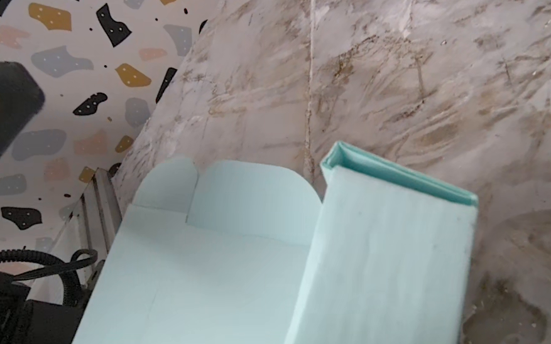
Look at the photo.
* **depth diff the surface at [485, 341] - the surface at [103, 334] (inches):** -2.3
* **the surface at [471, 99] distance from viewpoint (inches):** 8.2
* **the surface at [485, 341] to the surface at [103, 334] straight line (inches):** 6.5
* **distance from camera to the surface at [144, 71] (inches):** 26.3
